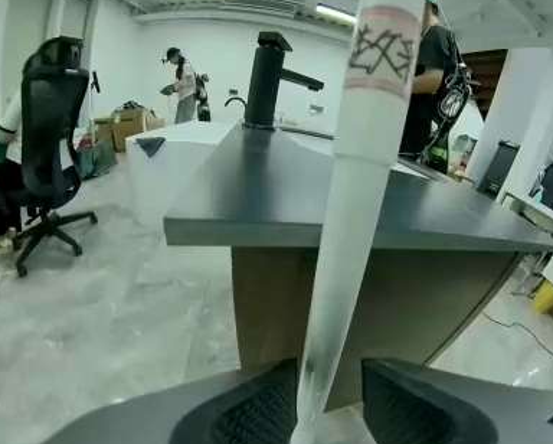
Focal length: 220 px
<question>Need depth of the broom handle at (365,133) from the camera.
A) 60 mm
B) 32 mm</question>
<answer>A</answer>
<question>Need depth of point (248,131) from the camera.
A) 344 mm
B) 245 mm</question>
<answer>A</answer>
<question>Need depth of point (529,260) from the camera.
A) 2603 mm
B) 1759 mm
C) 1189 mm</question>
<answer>C</answer>
